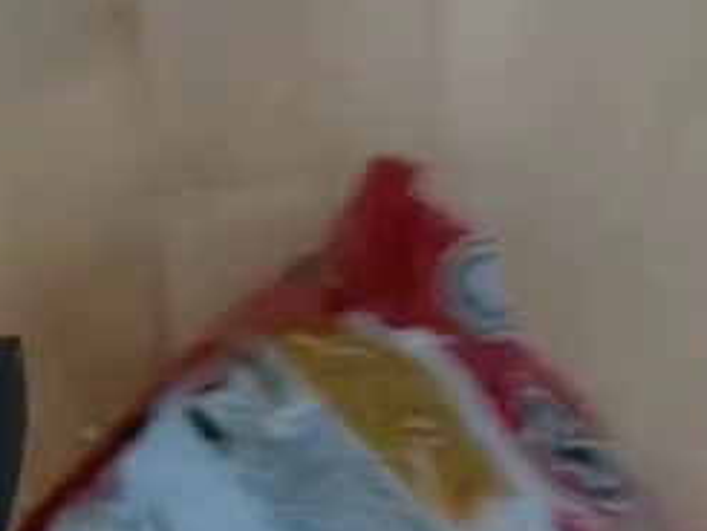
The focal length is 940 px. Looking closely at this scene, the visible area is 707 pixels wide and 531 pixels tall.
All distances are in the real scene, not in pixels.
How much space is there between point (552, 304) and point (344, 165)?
0.136 feet

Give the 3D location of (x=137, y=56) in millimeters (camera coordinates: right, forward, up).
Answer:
(-33, 139, 32)

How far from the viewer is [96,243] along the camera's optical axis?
0.143m

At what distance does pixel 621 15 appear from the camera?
15.0cm

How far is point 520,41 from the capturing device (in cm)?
14.8

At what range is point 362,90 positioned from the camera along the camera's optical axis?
0.146 metres

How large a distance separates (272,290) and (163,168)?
1.01 inches

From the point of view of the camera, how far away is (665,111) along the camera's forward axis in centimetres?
15.4

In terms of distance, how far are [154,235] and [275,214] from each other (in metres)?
0.019

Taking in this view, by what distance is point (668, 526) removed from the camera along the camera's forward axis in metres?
0.165

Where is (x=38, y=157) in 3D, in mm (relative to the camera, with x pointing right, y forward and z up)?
(-48, 139, 17)

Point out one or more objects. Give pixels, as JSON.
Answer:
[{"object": "packet", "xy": [362, 520]}]

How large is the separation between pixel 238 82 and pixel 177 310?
3.7 centimetres

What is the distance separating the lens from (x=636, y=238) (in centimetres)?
15.7

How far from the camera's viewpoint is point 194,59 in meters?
0.140
